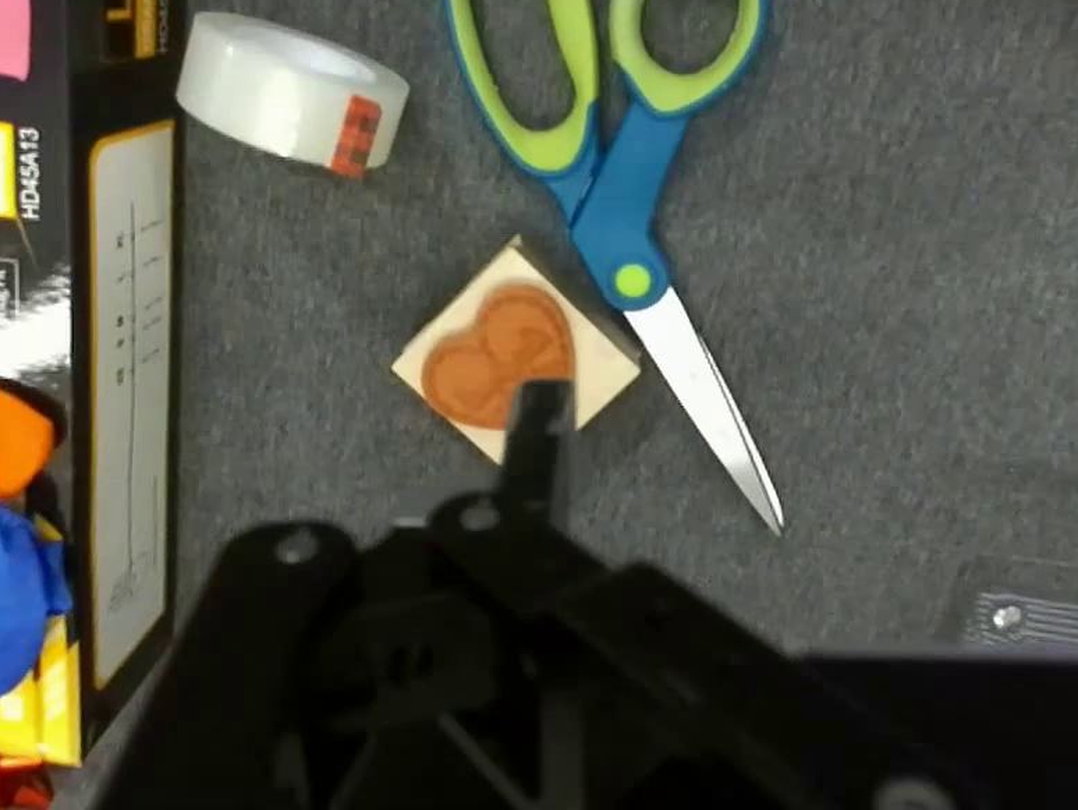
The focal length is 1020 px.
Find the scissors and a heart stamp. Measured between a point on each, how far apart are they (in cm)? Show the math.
Scissors: at (602, 180), depth ≈ 28.0 cm
Heart stamp: at (516, 347), depth ≈ 28.3 cm
Offset across the image ≈ 5.2 cm
Depth offset = 28.3 - 28.0 = 0.3 cm
Total distance = sqrt(offset across the image^2 + depth offset^2) = sqrt(5.2^2 + 0.3^2) = 5.2 cm
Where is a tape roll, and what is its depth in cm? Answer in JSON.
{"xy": [298, 96], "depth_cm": 23.9}
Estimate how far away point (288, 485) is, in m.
0.326
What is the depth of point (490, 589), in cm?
10.3
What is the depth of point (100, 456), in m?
0.274
